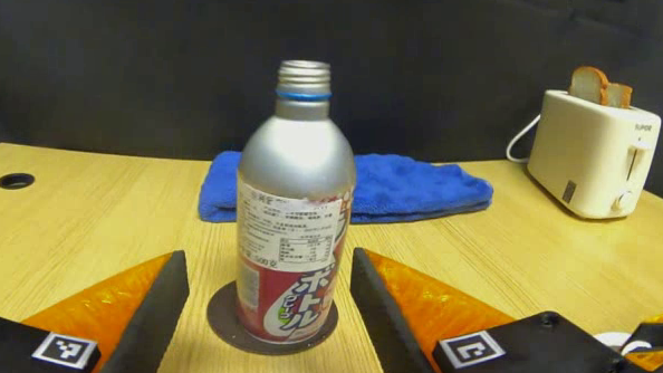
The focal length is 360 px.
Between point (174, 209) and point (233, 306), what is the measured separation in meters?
0.169

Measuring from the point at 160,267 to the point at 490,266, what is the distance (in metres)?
0.294

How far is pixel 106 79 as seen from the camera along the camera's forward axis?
0.363 meters

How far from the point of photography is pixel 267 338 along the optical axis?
206mm

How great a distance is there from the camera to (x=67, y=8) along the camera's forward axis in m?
0.291

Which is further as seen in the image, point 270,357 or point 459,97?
point 459,97

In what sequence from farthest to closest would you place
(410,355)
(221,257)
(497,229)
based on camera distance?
(497,229), (221,257), (410,355)

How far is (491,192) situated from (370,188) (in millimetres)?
155

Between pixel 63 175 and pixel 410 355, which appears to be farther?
pixel 63 175

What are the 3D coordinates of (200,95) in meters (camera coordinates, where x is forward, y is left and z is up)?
(0.407, 0.164, 0.127)

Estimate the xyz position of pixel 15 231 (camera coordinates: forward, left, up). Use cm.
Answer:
(23.9, 29.3, -7.5)

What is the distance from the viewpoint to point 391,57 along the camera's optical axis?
42.3 centimetres

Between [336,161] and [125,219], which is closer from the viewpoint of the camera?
[336,161]

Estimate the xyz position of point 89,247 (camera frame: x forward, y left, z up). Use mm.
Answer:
(261, 208, -76)

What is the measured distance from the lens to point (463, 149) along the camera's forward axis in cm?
54.5

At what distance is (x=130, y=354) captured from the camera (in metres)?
0.083

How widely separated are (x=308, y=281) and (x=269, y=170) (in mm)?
73

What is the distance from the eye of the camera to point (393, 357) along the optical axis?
10.8 cm

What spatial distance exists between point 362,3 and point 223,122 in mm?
249

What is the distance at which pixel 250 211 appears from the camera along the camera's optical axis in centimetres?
16.1

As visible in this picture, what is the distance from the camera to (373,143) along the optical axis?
0.501m

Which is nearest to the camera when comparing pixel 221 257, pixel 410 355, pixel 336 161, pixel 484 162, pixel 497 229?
pixel 410 355

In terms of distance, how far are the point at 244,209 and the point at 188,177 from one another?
29.3 centimetres
